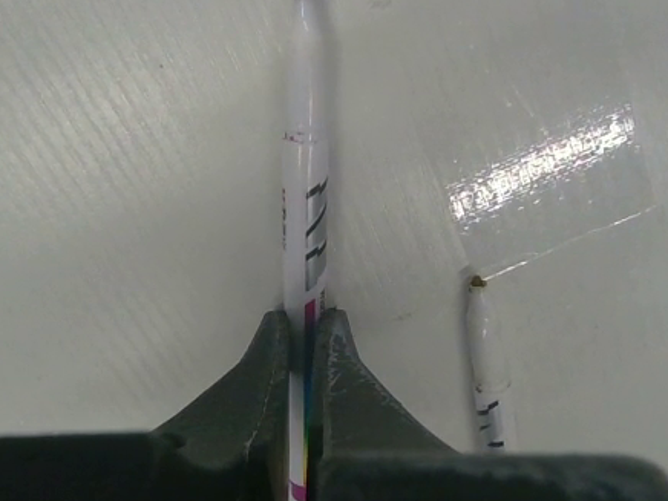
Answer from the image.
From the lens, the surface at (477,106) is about 13.3 cm away.
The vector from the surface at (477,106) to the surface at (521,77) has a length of 1.2 cm.
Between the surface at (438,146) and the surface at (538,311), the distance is 5.3 cm.
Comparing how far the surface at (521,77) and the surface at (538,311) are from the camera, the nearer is the surface at (521,77).
